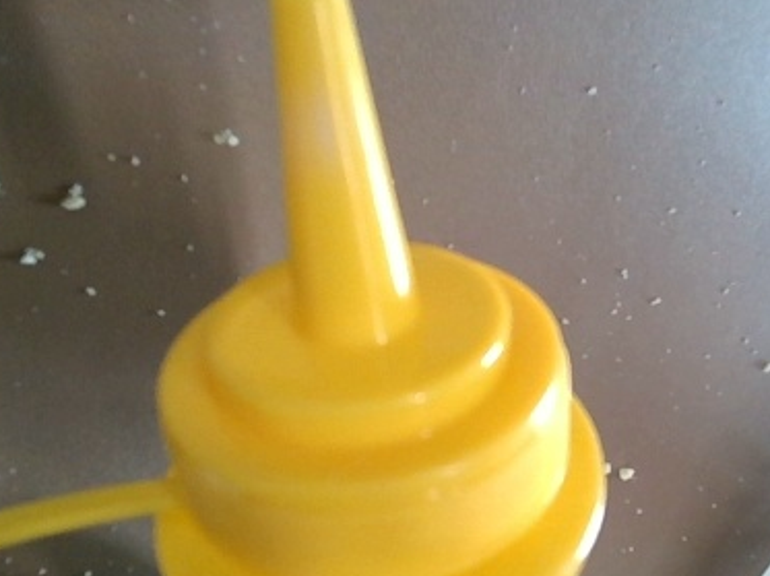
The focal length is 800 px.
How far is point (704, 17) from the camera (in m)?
0.189
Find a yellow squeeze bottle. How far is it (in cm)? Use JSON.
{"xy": [380, 531], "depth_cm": 11.2}
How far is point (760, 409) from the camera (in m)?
0.376
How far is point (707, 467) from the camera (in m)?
0.388
